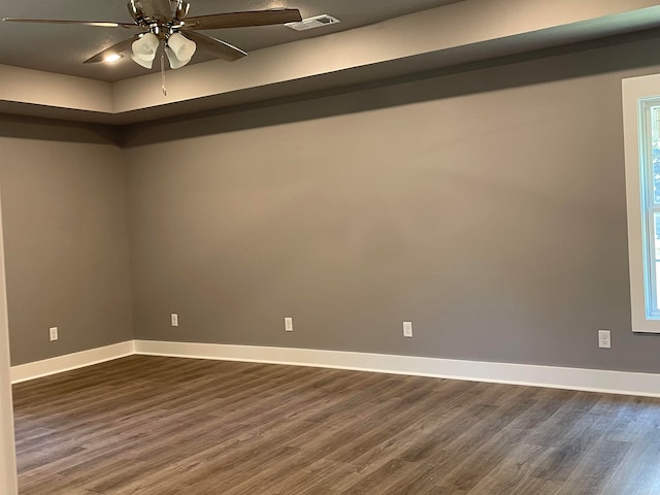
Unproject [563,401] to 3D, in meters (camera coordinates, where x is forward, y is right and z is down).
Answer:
(4.18, 1.55, 1.02)

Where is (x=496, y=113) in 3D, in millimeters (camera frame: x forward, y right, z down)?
(4680, 1239, -994)

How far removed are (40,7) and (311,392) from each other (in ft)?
10.4

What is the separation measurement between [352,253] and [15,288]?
3.06m

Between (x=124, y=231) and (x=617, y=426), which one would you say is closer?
(x=617, y=426)

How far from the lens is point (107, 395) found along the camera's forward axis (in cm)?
500

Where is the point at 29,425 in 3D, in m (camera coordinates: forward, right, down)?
(4.30, -2.05, 1.22)

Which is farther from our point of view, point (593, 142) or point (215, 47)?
point (593, 142)

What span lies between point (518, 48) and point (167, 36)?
252 cm

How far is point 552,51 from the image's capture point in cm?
443

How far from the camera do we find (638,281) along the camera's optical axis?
4.16 metres

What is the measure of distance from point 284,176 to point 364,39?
5.16ft

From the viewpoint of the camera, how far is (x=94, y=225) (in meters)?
6.44

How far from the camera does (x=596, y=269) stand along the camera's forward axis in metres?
4.34

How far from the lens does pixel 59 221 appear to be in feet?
20.0

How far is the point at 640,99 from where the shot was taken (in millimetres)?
4125

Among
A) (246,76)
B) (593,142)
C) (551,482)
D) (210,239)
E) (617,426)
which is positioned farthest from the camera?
(210,239)

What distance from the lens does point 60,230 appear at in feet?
20.0

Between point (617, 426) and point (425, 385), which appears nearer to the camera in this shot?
point (617, 426)

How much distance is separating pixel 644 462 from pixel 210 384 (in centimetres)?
327

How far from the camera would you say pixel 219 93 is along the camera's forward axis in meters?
5.38

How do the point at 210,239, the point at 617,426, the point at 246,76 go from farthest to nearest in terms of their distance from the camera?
the point at 210,239
the point at 246,76
the point at 617,426

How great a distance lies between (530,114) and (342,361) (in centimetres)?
254
